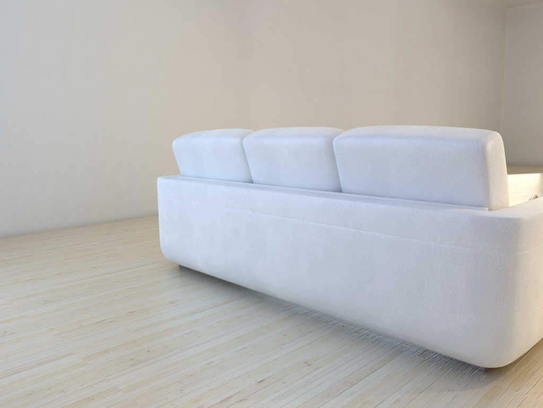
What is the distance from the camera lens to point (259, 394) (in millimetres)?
1523

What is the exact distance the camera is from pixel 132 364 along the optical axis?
5.67 ft

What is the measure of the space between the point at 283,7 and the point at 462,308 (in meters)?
5.17

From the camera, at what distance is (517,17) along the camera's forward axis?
35.2ft

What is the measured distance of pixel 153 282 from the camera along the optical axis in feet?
8.75

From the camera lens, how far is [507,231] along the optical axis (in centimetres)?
146

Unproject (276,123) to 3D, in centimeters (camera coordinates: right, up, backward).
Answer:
(6, 102, -599)

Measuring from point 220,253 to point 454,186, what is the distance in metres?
1.27

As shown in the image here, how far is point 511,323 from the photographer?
4.93 feet

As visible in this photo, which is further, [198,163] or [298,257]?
[198,163]

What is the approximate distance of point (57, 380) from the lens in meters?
1.62

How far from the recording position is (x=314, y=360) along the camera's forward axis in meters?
1.74

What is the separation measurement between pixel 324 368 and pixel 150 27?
13.2 feet

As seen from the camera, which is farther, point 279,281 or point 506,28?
point 506,28

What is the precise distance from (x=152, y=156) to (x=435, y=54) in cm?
617

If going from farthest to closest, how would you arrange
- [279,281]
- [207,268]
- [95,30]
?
[95,30]
[207,268]
[279,281]

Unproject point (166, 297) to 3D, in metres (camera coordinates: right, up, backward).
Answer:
(-0.54, -0.48, -2.43)

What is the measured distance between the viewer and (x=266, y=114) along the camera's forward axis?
5864 millimetres

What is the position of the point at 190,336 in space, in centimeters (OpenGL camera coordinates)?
(-34, -55, -196)

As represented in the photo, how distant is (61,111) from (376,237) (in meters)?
3.39

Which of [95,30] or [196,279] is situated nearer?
[196,279]

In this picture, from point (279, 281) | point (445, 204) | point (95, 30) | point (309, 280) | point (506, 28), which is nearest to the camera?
point (445, 204)

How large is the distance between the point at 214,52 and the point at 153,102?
97cm
